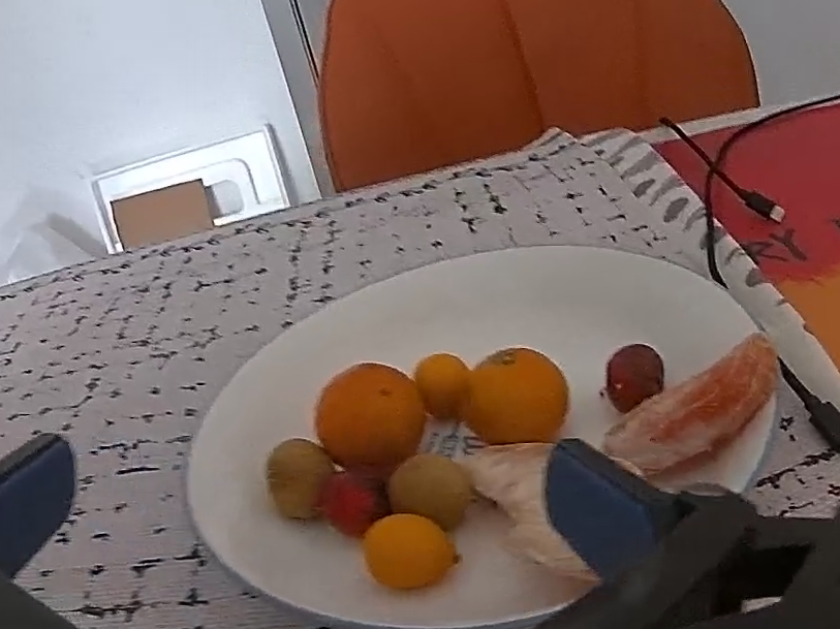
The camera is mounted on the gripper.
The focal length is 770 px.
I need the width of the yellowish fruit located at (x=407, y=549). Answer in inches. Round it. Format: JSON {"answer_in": 1}
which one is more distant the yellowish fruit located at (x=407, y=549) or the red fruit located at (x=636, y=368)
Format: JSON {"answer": "red fruit"}
